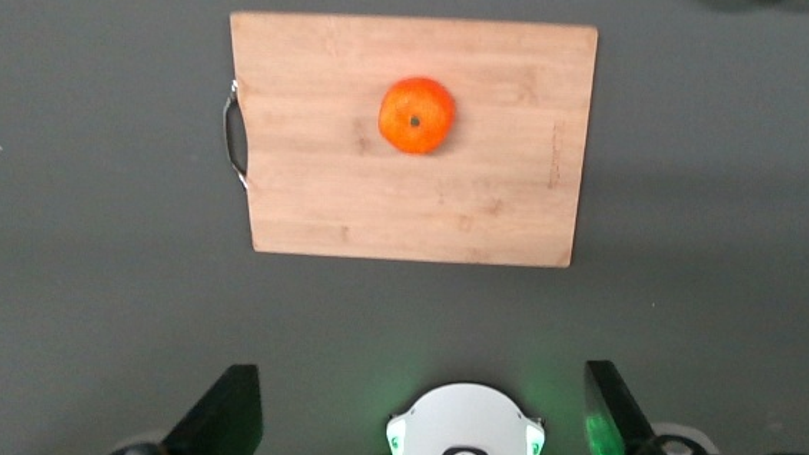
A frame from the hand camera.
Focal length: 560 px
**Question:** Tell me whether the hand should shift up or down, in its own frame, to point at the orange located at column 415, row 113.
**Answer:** You'd move up.

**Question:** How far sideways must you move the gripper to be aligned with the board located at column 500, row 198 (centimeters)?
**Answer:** From here, 5.0 centimeters right.

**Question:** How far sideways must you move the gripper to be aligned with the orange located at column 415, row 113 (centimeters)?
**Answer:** From here, 2.7 centimeters left.

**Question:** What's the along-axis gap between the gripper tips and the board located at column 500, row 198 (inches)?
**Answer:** 15.2 inches ahead.

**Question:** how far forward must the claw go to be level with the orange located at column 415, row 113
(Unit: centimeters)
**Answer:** 31.0 centimeters more.

